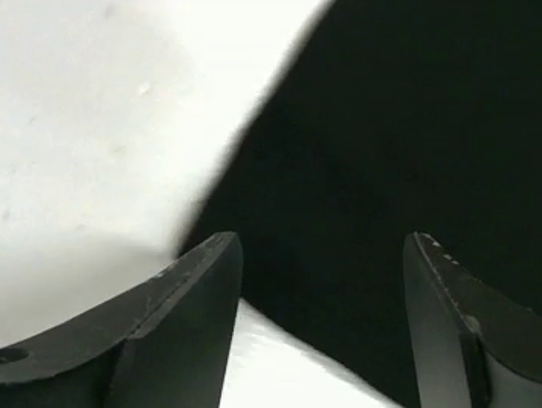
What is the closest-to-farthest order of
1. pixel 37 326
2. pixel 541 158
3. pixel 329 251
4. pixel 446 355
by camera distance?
pixel 446 355, pixel 37 326, pixel 329 251, pixel 541 158

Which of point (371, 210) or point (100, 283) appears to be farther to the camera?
point (371, 210)

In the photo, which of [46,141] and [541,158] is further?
[541,158]

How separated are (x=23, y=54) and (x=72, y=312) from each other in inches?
2.90

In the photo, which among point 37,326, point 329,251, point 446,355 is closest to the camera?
point 446,355

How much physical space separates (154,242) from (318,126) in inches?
2.47

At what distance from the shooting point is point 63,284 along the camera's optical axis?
176mm

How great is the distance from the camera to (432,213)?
20.5 cm

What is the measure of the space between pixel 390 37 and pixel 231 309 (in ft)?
0.372

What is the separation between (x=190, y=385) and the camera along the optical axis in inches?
4.08

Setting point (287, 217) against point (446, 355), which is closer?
point (446, 355)

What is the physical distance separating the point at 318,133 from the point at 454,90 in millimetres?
55

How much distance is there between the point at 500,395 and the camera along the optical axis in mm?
59

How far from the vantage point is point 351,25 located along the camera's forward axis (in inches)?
7.77

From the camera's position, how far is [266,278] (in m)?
0.190

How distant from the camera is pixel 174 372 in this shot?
94mm

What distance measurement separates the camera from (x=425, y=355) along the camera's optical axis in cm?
10.7

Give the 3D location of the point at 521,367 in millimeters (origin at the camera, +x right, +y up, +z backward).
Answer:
(28, -18, -63)

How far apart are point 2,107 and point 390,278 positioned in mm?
129

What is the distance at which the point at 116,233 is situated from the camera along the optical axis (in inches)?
7.05

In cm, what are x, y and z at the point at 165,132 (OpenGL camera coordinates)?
(-3.1, 2.2, -18.3)

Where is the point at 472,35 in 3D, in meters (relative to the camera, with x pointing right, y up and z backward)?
(0.074, 0.061, -0.209)
